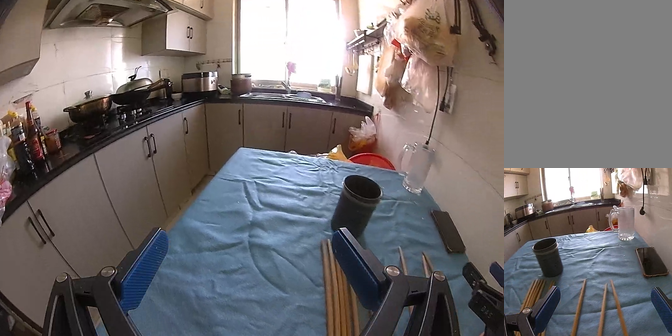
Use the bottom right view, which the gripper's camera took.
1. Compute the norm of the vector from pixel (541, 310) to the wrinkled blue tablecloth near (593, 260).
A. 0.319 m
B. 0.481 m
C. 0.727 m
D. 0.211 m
A
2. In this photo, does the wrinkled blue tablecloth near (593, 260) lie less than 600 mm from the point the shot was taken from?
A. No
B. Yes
B
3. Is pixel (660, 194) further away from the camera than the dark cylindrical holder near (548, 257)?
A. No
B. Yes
B
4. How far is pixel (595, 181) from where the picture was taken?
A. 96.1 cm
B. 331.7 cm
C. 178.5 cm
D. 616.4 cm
C
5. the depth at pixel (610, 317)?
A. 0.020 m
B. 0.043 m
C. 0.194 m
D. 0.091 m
C
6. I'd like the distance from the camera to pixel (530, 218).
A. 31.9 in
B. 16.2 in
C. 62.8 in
C
